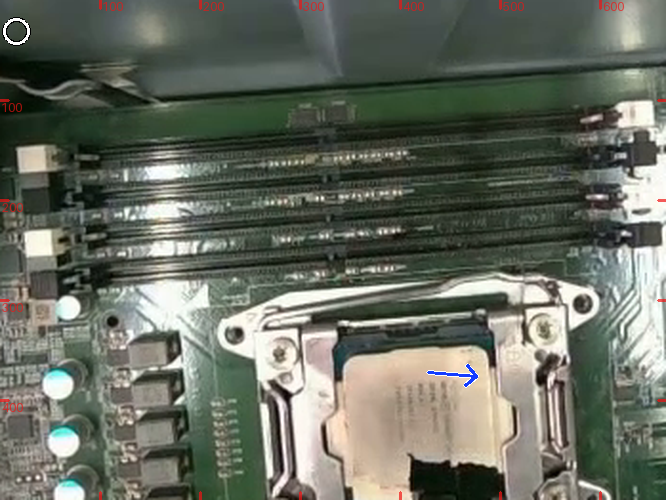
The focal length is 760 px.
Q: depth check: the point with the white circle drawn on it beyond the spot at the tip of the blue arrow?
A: No.
